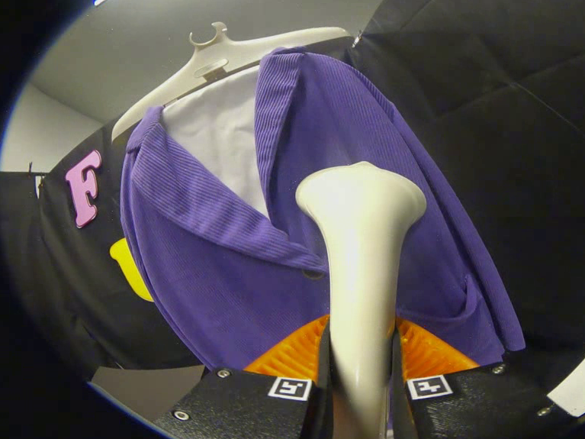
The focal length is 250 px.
Q1. Range to the garment steamer in millimetres? A rough figure will do. Format: JSON
A1. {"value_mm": 116}

Q2. How far back from the lens is the black booth wall at (549, 153) in millimetres? A rough figure will do. Format: JSON
A2. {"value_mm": 314}

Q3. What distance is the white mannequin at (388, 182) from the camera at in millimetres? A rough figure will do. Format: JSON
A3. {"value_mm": null}

Q4. How far off is the purple jacket at (221, 275) from whoever took this picture in millimetres? A rough figure will do. Format: JSON
A4. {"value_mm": 229}

Q5. Of the spot at (157, 166) and the spot at (438, 319), which is a longer way from the camera? Format: JSON
A5. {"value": "spot at (157, 166)"}

